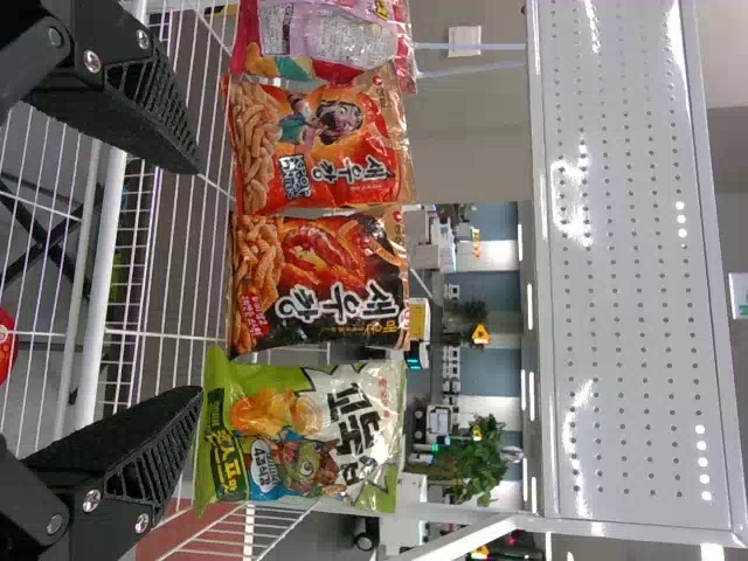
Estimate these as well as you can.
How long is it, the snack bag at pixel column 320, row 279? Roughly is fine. It's about 20 centimeters long.
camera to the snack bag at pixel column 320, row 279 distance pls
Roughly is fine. 51 centimeters, roughly.
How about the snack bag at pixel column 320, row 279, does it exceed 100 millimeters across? yes
